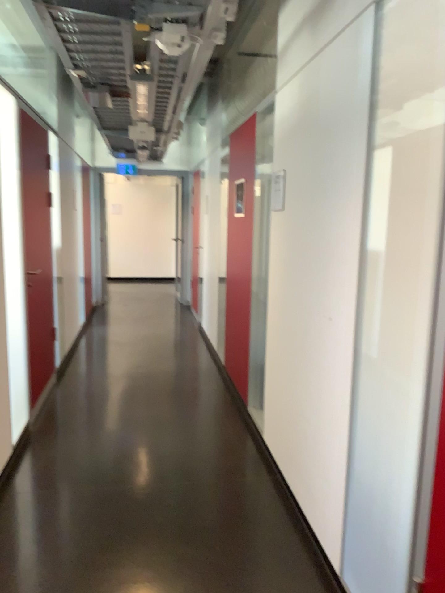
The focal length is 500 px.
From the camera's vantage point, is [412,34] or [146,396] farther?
[146,396]

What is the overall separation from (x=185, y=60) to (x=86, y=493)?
8.10 ft

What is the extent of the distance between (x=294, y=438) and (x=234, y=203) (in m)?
2.20

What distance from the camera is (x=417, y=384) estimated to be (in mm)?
1350

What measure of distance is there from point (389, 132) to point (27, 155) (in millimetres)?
2512

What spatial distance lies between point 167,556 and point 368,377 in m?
1.21

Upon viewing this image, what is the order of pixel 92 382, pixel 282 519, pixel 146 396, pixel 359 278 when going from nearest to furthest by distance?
pixel 359 278 < pixel 282 519 < pixel 146 396 < pixel 92 382

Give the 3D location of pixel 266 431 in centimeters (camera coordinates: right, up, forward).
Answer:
(26, -83, 305)

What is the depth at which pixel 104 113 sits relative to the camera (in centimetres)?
425

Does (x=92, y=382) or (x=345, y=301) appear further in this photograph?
(x=92, y=382)

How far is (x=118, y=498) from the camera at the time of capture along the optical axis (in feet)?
8.36

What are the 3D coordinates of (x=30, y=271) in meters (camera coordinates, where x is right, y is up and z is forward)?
(-1.28, 0.16, 3.29)

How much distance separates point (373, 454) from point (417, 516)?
0.99 feet

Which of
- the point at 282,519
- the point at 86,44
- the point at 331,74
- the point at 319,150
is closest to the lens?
the point at 331,74

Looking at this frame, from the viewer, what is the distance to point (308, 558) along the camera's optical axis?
2.14 metres

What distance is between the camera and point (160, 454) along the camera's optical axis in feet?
9.96

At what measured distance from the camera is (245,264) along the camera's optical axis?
3.71 m

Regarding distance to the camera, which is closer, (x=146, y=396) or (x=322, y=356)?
(x=322, y=356)

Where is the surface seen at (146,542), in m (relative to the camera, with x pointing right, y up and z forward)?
(-0.35, -1.10, 2.22)

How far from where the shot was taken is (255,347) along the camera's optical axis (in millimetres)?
3264

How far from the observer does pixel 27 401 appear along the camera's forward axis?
129 inches

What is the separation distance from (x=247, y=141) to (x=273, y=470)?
2.31 m

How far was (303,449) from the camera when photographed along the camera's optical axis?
2.33 m
